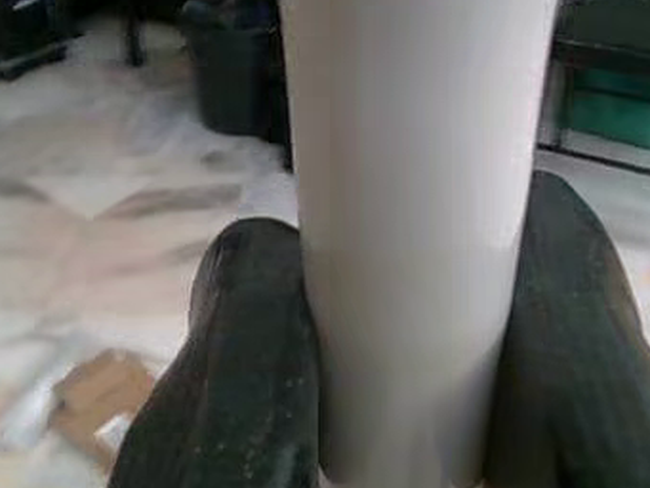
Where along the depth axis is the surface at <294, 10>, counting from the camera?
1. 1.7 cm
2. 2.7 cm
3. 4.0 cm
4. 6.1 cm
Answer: 4. 6.1 cm
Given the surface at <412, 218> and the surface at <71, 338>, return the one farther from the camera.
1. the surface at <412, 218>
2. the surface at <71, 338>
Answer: 2. the surface at <71, 338>
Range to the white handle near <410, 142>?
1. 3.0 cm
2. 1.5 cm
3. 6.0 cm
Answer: 3. 6.0 cm
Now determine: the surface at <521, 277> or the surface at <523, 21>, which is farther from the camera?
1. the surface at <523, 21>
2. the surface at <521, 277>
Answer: 2. the surface at <521, 277>
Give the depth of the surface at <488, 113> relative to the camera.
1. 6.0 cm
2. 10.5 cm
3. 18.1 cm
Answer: 1. 6.0 cm
